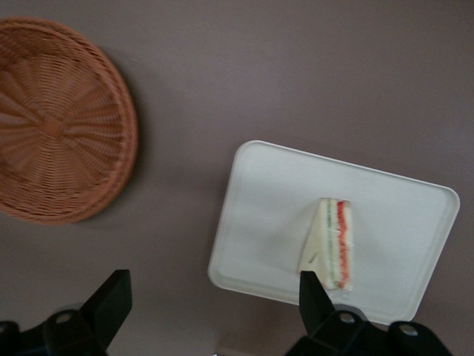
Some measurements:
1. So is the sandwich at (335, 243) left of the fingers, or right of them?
right
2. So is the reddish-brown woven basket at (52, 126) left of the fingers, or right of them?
left
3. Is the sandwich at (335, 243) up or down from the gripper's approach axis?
down
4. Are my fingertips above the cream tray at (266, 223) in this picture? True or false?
false
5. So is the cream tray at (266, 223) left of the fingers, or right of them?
right
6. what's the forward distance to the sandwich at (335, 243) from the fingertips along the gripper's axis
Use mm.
262 mm
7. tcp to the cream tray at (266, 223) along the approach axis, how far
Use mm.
319 mm
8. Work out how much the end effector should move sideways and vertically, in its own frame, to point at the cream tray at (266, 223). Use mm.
62 mm to the right, 73 mm down
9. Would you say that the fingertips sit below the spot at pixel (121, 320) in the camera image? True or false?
false
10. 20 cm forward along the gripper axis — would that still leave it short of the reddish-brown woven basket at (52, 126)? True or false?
true
